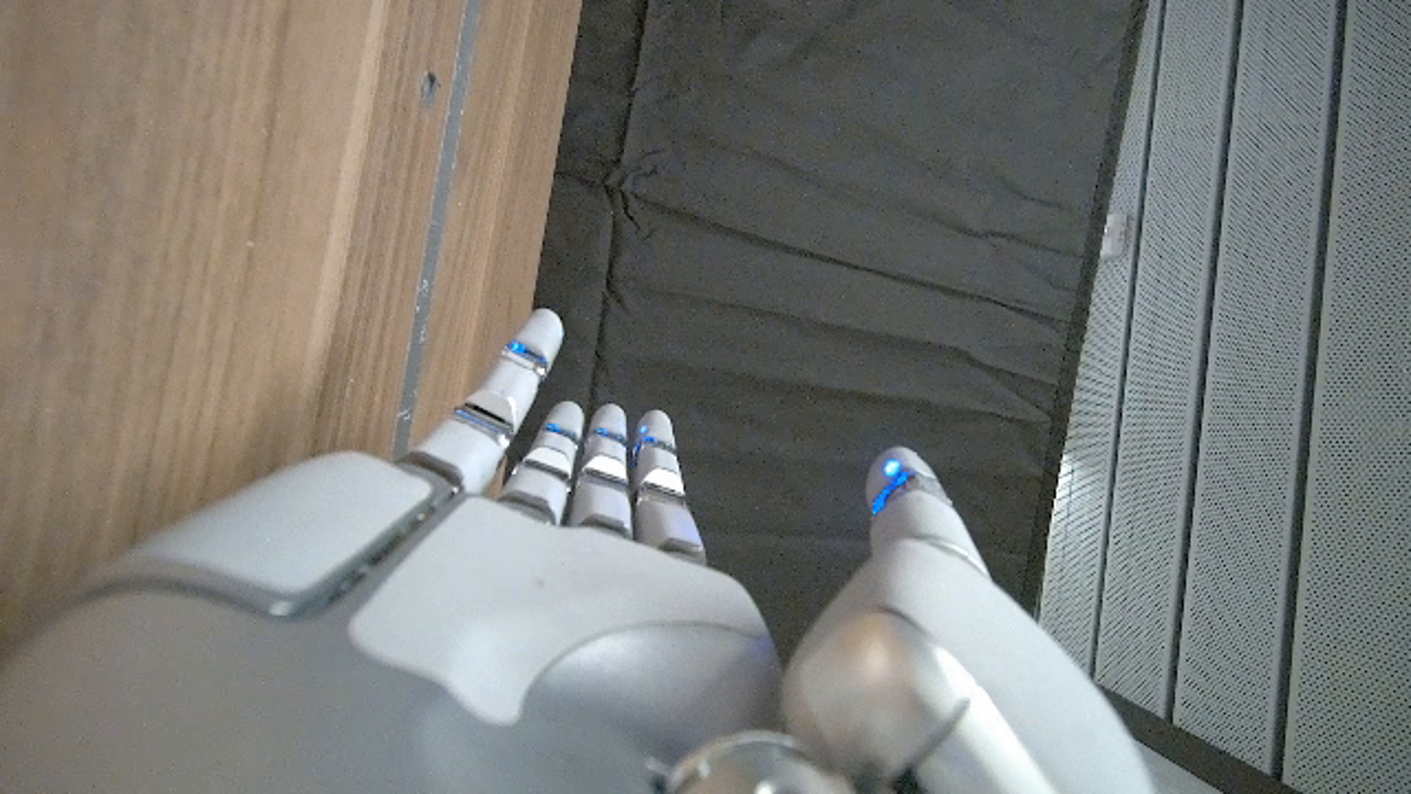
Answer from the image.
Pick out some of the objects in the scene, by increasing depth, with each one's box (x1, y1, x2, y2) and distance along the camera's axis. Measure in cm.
- black fabric sheet: [534, 0, 1133, 653]; 70.0 cm
- gray perforated panel: [1173, 0, 1338, 772]; 109.2 cm
- gray perforated panel: [1096, 0, 1235, 717]; 129.9 cm
- gray perforated panel: [1041, 0, 1162, 673]; 148.1 cm

